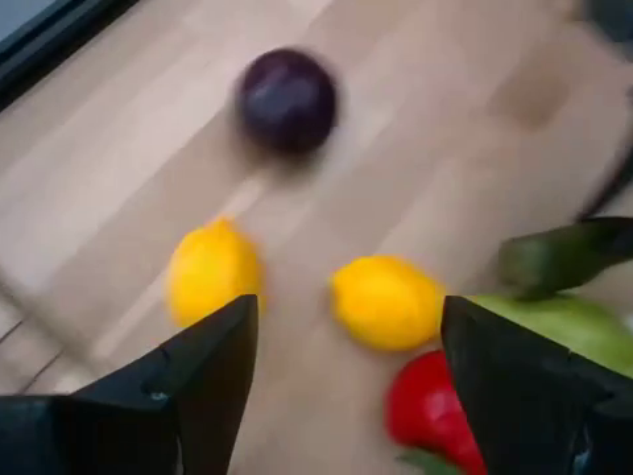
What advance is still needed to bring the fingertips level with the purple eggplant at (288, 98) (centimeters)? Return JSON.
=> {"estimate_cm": 16.0}
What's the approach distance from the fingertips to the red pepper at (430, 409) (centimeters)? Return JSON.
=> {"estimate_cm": 7.0}
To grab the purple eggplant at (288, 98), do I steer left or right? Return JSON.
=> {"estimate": "left"}
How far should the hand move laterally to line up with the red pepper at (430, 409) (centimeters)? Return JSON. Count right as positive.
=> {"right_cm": 4.7}
